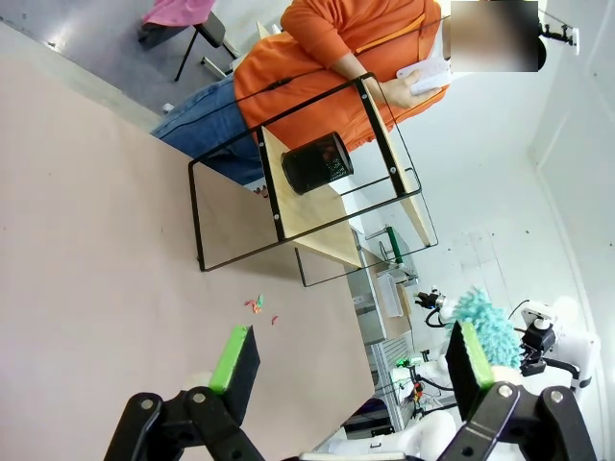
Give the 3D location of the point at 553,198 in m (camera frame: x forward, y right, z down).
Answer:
(3.535, 2.941, -0.615)

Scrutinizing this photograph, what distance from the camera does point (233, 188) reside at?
784 millimetres

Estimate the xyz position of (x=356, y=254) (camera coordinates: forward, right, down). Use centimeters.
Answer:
(84.9, 10.5, 1.6)

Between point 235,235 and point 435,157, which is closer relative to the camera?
point 235,235

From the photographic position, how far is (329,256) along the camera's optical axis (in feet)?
2.228

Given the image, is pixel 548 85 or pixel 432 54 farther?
pixel 548 85

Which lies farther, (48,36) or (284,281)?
(48,36)

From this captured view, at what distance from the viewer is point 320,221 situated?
0.684 metres

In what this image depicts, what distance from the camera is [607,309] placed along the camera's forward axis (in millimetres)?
2748

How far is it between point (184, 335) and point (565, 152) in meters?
4.223

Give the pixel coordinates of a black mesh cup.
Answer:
(317, 161)

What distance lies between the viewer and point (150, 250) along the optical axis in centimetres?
48.2

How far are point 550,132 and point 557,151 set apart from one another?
24.8cm

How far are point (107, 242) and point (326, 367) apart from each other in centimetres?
68.0

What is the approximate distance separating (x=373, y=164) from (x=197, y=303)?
132.84 inches

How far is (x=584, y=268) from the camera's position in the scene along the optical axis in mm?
3120

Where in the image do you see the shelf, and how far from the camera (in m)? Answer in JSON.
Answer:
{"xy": [309, 213], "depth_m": 0.638}

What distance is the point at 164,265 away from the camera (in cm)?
50.1

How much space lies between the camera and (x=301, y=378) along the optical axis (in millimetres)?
760
